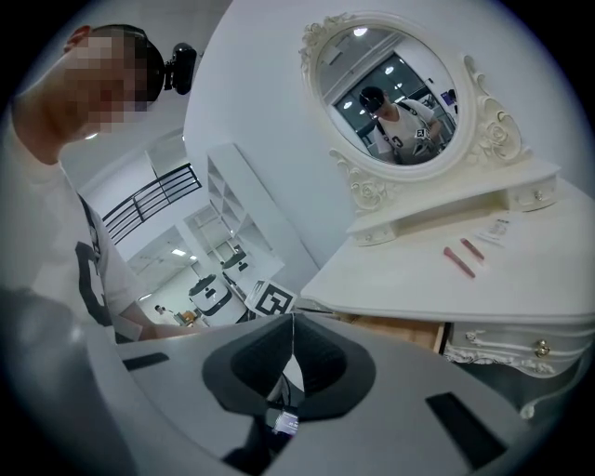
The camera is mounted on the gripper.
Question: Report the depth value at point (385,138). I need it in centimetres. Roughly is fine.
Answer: About 38 cm.

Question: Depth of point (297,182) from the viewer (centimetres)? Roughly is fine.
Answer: Roughly 85 cm.

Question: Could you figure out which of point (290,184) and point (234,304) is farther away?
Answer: Point (234,304) is the more distant one.

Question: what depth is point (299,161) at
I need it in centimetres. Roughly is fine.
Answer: I'd estimate 73 cm.

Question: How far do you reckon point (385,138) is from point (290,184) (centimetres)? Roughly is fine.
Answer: I'd say 63 cm.

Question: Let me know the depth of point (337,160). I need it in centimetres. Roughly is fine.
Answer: I'd say 53 cm.

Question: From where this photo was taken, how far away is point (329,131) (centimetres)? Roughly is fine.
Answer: The depth is 47 cm.

